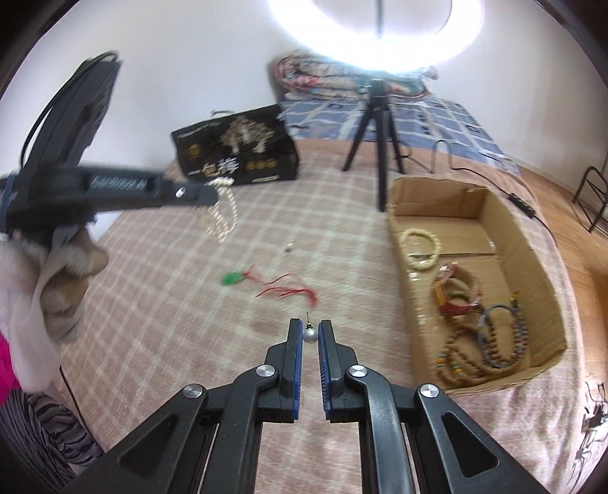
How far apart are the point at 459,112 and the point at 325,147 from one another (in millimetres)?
931

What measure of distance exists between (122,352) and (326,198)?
0.386 metres

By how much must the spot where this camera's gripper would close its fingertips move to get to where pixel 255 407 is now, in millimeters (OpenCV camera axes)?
(-17, 8, -68)

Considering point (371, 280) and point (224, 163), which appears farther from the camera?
point (224, 163)

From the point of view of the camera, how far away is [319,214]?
0.341 meters

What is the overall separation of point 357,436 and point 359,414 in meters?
0.138

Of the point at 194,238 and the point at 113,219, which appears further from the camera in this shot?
the point at 113,219

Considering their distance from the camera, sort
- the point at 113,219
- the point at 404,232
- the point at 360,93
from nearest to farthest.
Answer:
1. the point at 404,232
2. the point at 113,219
3. the point at 360,93

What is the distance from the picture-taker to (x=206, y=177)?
41.4 cm

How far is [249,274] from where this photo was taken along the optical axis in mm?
284

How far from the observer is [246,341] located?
229 millimetres

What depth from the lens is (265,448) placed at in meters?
0.159

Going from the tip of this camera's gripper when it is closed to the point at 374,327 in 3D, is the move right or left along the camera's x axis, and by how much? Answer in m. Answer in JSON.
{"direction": "right", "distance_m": 0.068}

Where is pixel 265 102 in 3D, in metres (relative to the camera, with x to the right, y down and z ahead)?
(-0.194, -0.780, 0.920)

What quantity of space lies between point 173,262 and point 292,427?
0.925 ft

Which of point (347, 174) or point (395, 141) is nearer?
point (395, 141)

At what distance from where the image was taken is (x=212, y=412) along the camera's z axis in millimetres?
61

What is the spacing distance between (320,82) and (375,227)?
3.133 ft

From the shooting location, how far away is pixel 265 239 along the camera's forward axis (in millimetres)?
319

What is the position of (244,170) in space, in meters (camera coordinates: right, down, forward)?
(-0.113, -0.175, 0.401)

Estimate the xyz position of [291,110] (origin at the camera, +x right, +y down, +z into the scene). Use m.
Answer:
(-0.061, -0.650, 0.830)

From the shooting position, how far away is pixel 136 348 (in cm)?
23.3

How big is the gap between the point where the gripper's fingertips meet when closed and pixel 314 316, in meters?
0.111

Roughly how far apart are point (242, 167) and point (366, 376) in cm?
41.5

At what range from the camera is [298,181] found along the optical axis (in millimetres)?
407

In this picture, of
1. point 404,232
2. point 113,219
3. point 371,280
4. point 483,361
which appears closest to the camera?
point 483,361

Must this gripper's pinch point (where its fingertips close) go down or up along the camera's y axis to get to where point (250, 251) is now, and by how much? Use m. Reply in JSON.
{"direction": "up", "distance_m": 0.054}
